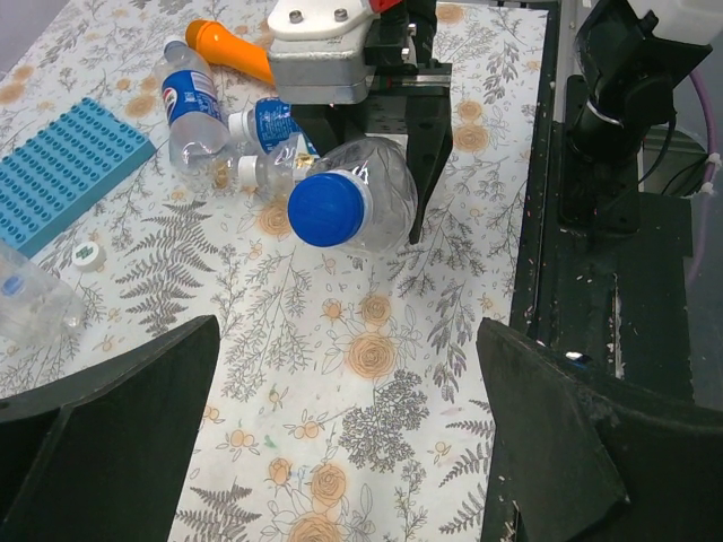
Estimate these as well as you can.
Query: Which direction should the labelled bottle @ (205, 153) be pushed, toward the camera or away from the camera, so it ends up the same distance from the lens as the blue cap @ (324, 202)?
Result: Toward the camera
Query: Suppose a calibration error shifted a marker from the labelled bottle @ (205, 153) to the blue cap @ (324, 202). In which direction is the shift, right or left?
Result: Right
Query: Say someone nudges the labelled bottle @ (205, 153) straight toward the middle of the picture. Would it slide right or left?
Result: Right
